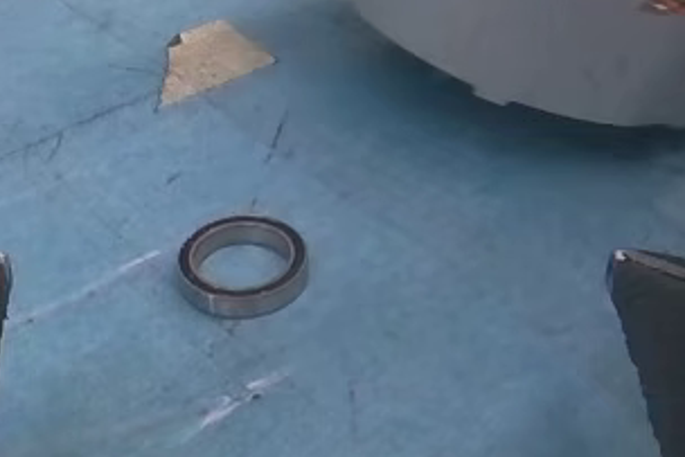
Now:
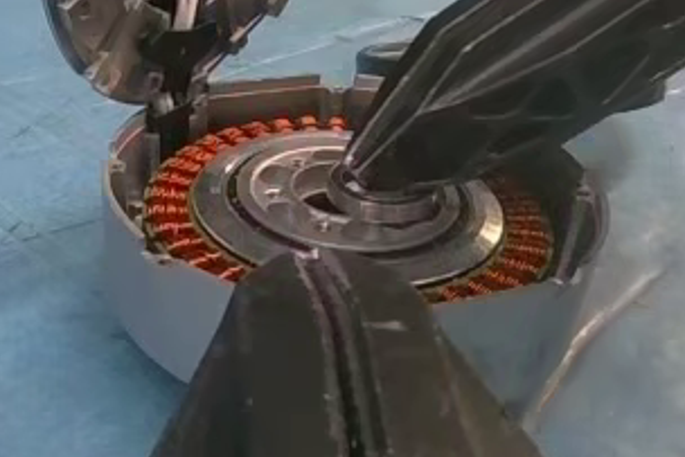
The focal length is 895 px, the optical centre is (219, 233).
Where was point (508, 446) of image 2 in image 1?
on the gripper
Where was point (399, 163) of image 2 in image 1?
moved
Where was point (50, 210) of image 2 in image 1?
hidden
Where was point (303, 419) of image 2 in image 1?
on the gripper
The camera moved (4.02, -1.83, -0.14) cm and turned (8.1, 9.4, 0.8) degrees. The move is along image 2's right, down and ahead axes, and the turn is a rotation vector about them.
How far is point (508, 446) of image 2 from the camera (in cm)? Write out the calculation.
Match in image 1: it moves with the camera, so can't triangulate
Depth by eye: about 6.8 cm
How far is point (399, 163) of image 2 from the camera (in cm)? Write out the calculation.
Match in image 1: it moved, so can't triangulate
Depth by eye: about 16.1 cm
